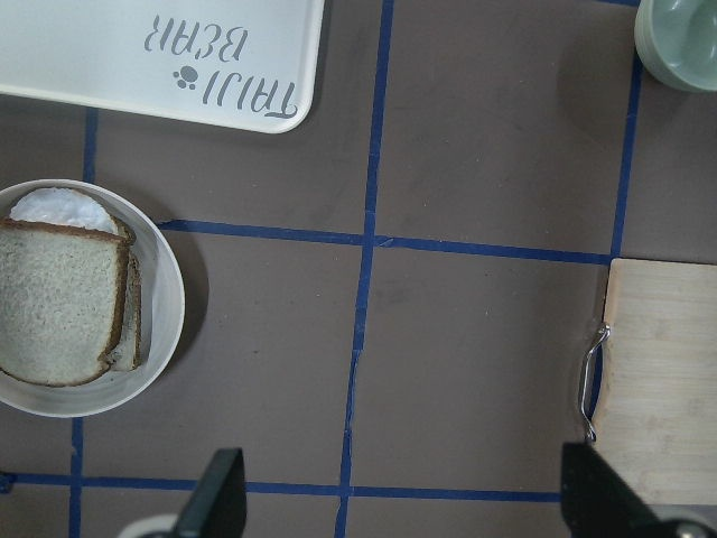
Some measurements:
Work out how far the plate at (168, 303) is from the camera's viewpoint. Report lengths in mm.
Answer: approx. 448 millimetres
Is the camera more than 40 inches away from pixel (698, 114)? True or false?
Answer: false
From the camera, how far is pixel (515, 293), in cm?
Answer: approx. 48.9 centimetres
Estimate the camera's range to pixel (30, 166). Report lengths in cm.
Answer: approx. 44.3 centimetres
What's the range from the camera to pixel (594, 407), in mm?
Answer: approx. 507 millimetres
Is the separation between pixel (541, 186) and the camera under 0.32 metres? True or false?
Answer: false
